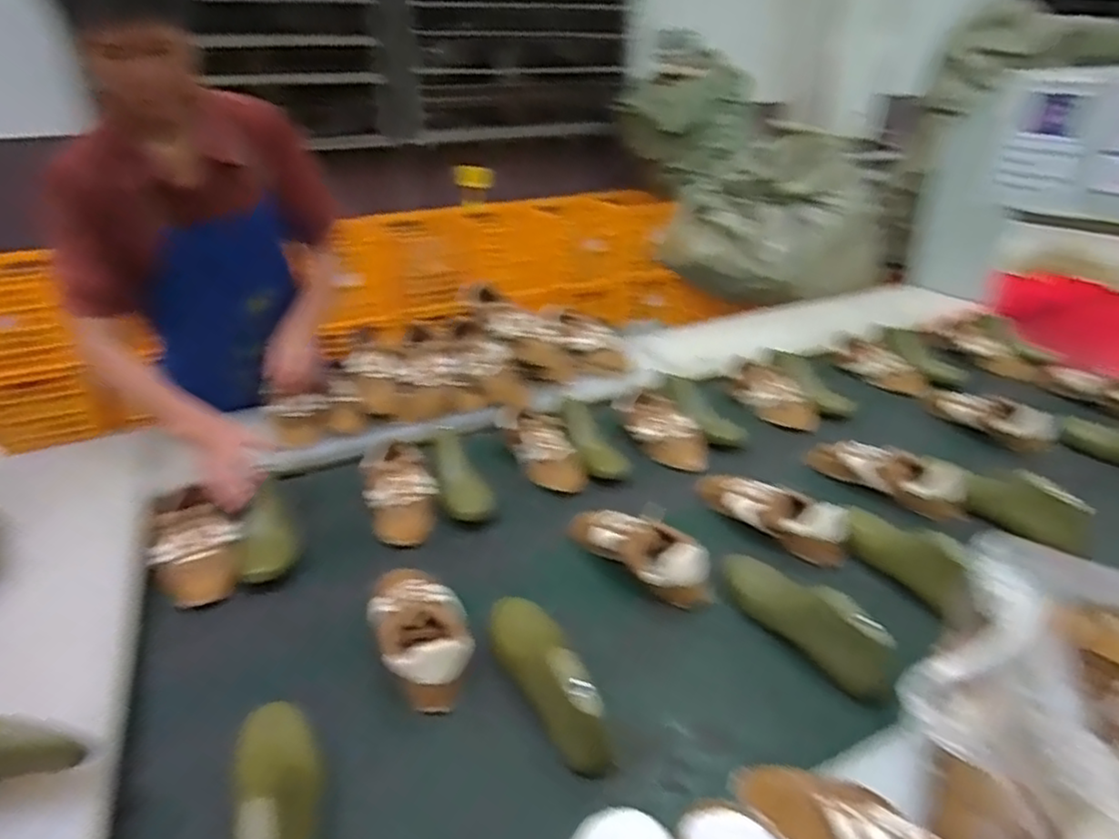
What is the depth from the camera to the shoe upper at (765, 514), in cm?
101.2
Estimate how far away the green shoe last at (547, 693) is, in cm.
72.2
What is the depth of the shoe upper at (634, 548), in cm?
92.0
